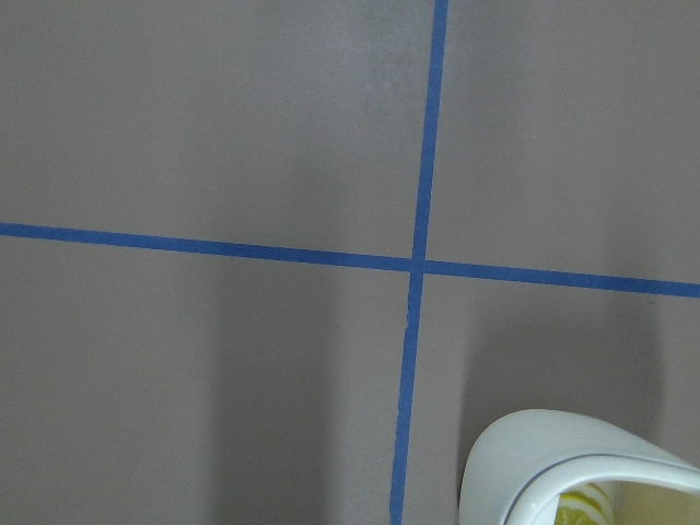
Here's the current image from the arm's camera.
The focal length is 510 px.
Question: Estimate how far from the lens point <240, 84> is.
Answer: 0.392 m

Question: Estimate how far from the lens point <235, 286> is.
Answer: 0.385 m

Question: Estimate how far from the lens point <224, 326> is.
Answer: 0.383 m

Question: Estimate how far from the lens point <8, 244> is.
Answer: 0.395 m

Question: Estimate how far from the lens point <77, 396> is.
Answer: 0.386 m

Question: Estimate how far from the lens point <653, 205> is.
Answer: 0.372 m

